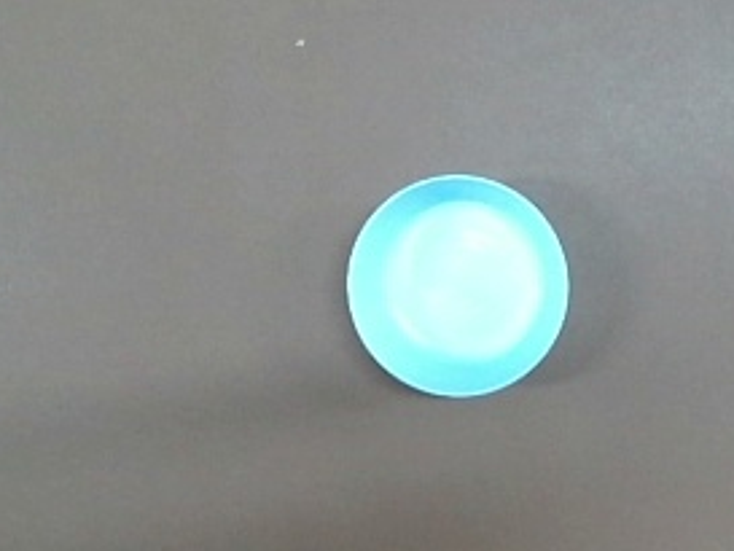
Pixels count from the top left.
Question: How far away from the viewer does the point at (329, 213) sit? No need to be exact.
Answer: The point at (329, 213) sits about 0.62 m away.

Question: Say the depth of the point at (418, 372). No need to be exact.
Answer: Maybe 0.60 m.

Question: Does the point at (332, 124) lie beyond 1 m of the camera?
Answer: No.

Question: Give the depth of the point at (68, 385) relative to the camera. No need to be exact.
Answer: Its depth is about 0.65 m.

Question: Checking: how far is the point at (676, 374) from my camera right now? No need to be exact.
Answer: 0.59 m or so.

